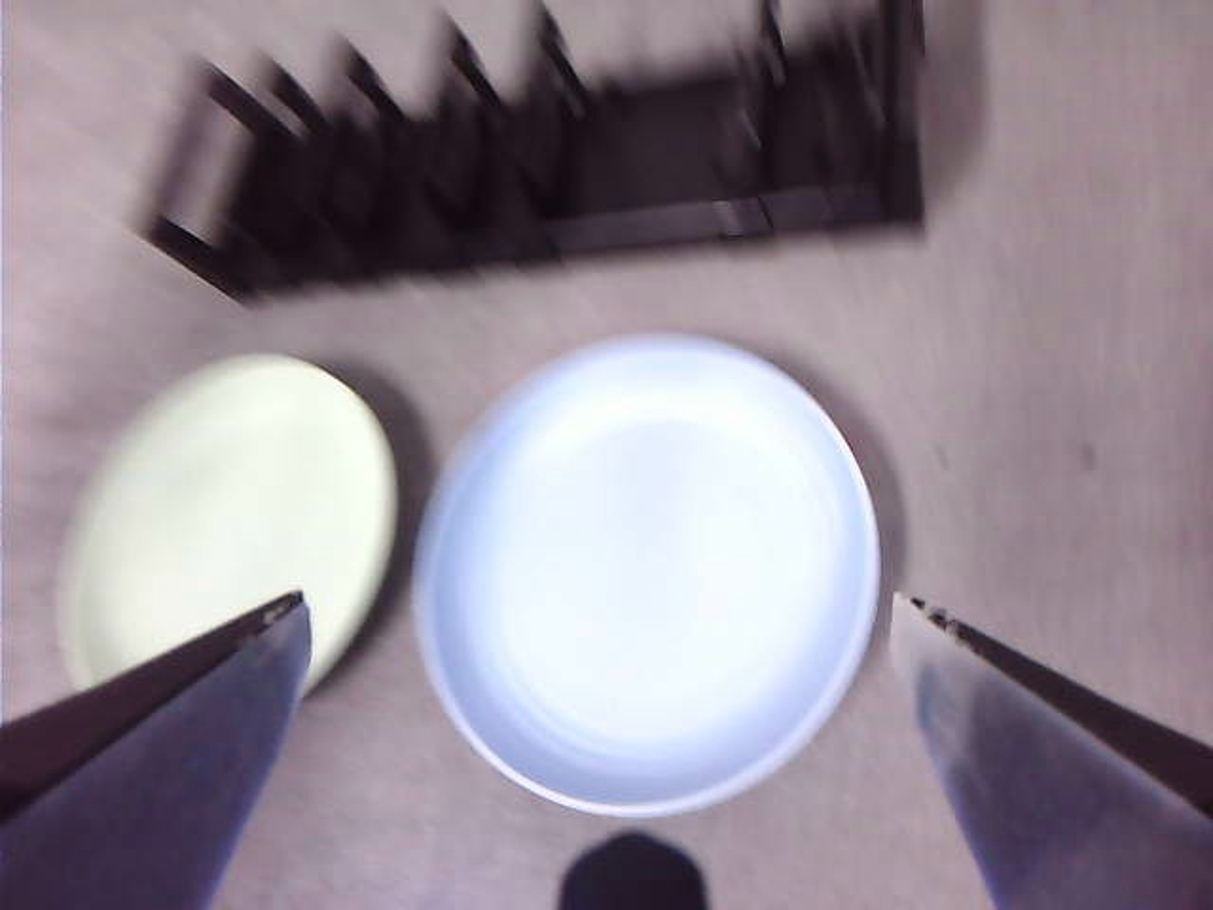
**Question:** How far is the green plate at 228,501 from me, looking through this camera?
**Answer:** 47.6 cm

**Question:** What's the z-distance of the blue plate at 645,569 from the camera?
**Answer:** 37.9 cm

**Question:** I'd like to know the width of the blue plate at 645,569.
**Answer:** 21.1 cm

